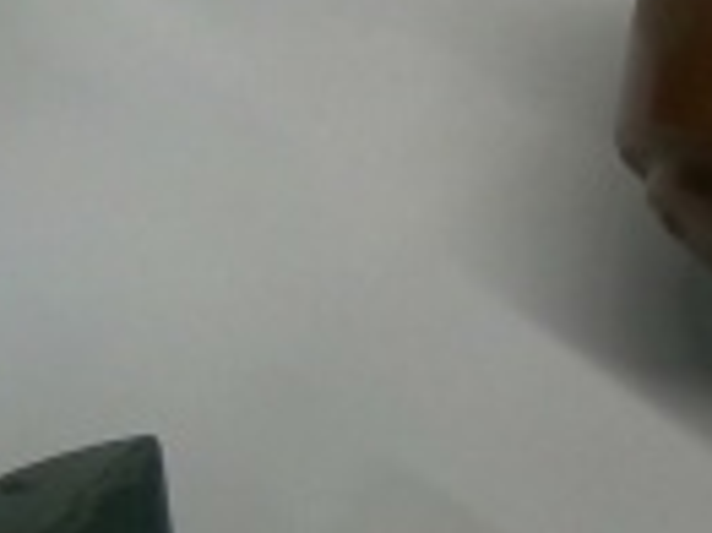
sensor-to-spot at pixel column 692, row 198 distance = 90 mm
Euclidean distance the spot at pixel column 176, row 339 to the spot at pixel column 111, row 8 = 39 mm
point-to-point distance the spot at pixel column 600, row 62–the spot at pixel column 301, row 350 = 44 mm
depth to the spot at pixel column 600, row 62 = 127 mm
